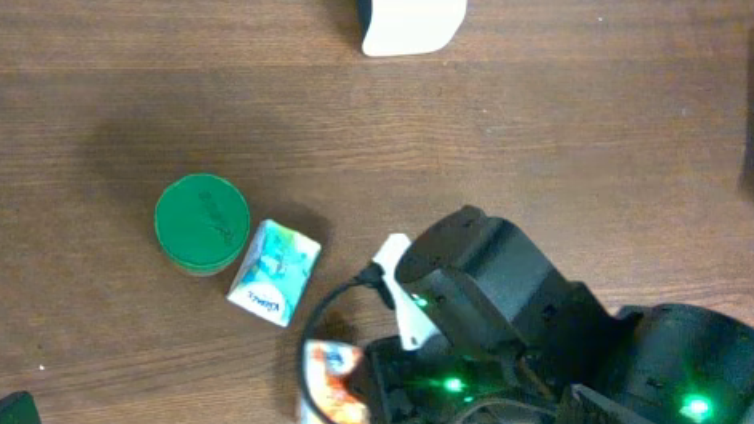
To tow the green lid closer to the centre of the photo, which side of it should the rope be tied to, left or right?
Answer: right
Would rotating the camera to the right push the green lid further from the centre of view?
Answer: yes
